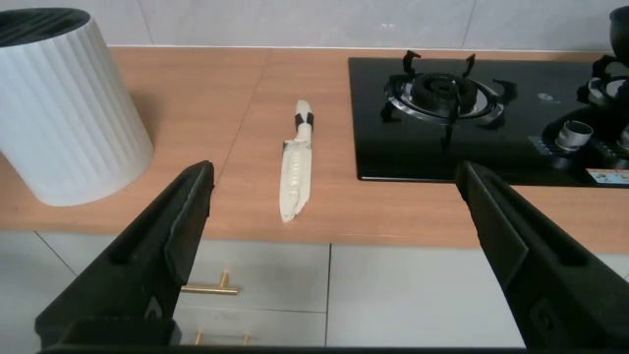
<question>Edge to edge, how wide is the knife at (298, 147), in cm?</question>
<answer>~4.2 centimetres</answer>
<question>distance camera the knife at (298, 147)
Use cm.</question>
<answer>~48.9 centimetres</answer>
